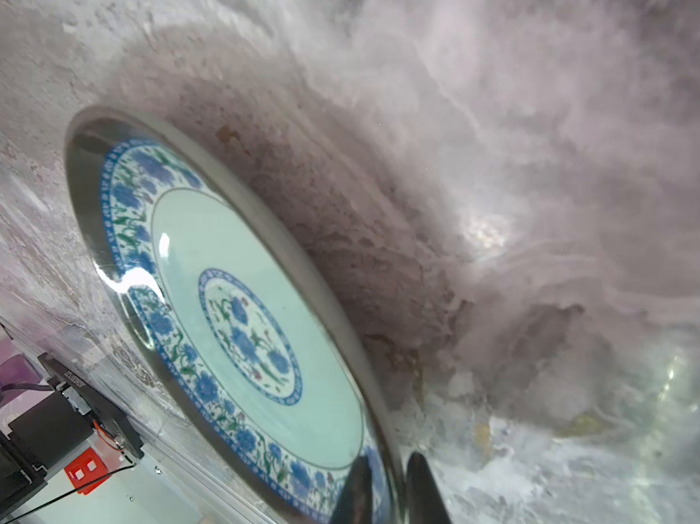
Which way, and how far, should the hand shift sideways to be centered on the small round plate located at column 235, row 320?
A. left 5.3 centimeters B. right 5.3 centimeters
A
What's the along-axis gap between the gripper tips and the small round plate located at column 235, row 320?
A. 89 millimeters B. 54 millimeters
B
